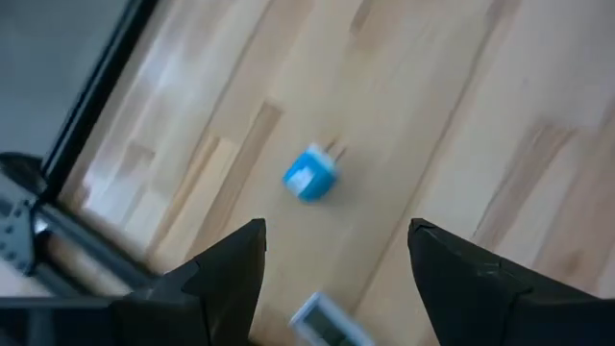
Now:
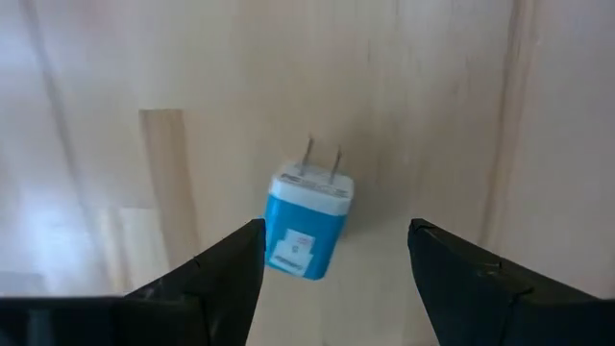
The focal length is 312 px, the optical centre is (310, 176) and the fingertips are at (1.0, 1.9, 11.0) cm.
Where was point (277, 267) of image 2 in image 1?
[287, 186]
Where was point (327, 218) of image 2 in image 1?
[324, 171]
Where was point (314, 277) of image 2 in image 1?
[302, 198]
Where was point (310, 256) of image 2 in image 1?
[307, 185]
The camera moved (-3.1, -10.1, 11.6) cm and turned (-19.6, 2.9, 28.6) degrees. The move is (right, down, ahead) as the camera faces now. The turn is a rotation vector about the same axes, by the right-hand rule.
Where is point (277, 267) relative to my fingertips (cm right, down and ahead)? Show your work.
Same point in image 1: (287, 186)
Lens distortion: small
With the camera's turn undone = (287, 186) rotated by (19.6, -2.9, -28.6) degrees = (251, 95)
Shift in y = 95 - 267 = -172 px
Pixels from centre = 95 - 176 = -81 px
Depth = (focal length * move down - pixels from centre * move ahead) / shift = (312 * (-10.1) - (-81) * 11.6) / (-172) = (-3151.2 - (-939.6)) / (-172) = -2211.6 / (-172) = 12.9 cm
Right of the camera = (x - centre x) * depth / focal length = (277 - 310) * 12.9 / 312 = -1.4 cm
Down from the camera = (y - centre y) * depth / focal length = (267 - 176) * 12.9 / 312 = 3.8 cm
From the fingertips = (right, down, depth) - fingertips = (-1.4, 3.8, 12.9) - (1.0, 1.9, 11.0) = (-2.4, 1.9, 1.9) cm
If I closed now, would that point be between the fingertips? no
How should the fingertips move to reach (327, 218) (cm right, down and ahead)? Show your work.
Same point in image 1: (324, 171)
Lens distortion: small
With the camera's turn undone = (324, 171) rotated by (19.6, -2.9, -28.6) degrees = (277, 61)
Shift in y = 61 - 218 = -157 px
Pixels from centre = 61 - 176 = -115 px
Depth = (focal length * move down - pixels from centre * move ahead) / shift = (312 * (-10.1) - (-115) * 11.6) / (-157) = (-3151.2 - (-1334)) / (-157) = -1817.2 / (-157) = 11.6 cm
Right of the camera = (x - centre x) * depth / focal length = (327 - 310) * 11.6 / 312 = 0.6 cm
Down from the camera = (y - centre y) * depth / focal length = (218 - 176) * 11.6 / 312 = 1.6 cm
From the fingertips = (right, down, depth) - fingertips = (0.6, 1.6, 11.6) - (1.0, 1.9, 11.0) = (-0.4, -0.3, 0.6) cm
If I closed now, would that point be between the fingertips? maybe
